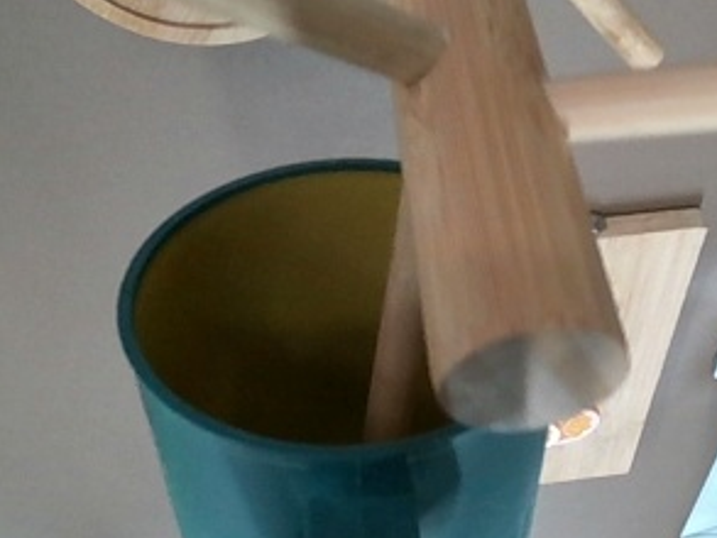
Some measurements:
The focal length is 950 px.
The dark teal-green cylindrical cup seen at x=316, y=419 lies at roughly 229 millimeters from the camera.
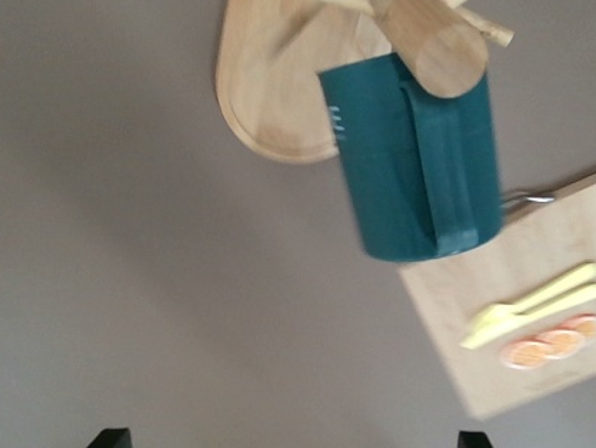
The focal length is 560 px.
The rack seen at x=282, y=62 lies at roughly 459 millimeters from the camera.
